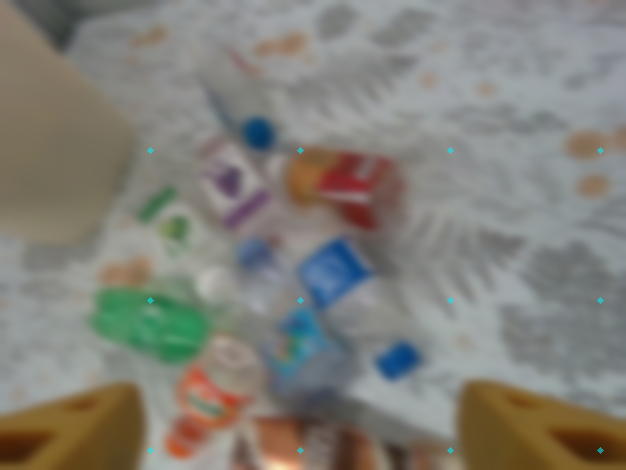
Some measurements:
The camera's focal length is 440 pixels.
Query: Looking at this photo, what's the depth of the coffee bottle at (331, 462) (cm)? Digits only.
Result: 29.4
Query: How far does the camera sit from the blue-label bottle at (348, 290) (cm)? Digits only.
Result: 34.2
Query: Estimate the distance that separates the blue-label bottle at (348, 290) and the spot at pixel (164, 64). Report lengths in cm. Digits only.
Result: 48.8
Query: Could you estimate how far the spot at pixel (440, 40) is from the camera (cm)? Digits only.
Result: 46.9
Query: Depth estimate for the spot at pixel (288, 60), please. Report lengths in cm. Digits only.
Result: 54.6
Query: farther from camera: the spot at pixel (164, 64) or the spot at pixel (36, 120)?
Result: spot at pixel (164, 64)
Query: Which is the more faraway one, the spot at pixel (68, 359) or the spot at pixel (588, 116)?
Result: spot at pixel (68, 359)
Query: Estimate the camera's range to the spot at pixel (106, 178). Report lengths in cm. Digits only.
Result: 55.5
